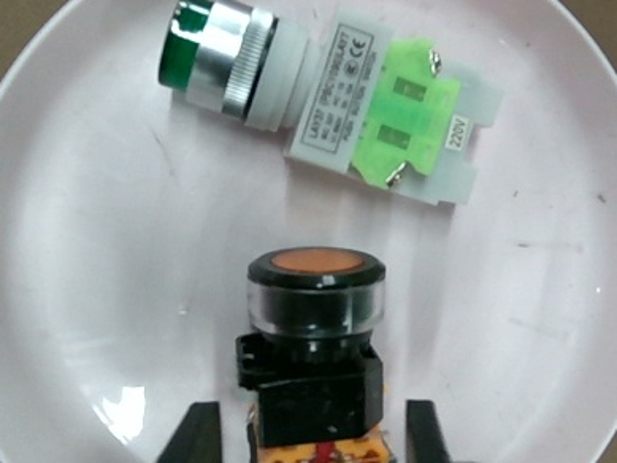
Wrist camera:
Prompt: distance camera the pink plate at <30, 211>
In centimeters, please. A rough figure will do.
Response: 16 cm

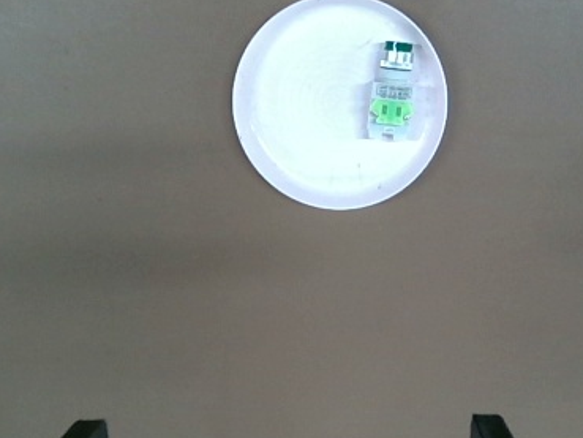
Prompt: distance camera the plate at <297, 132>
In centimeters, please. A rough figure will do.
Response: 55 cm

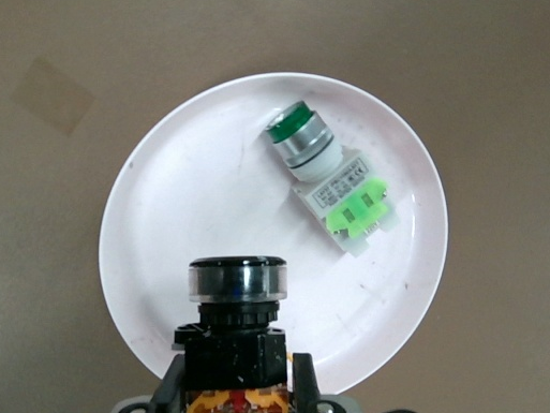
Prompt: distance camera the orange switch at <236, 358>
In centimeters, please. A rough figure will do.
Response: 14 cm

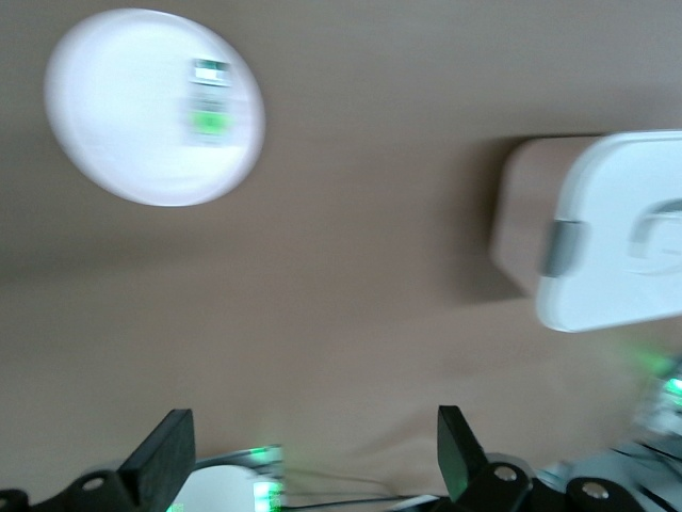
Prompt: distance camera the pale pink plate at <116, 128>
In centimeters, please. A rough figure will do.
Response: 42 cm

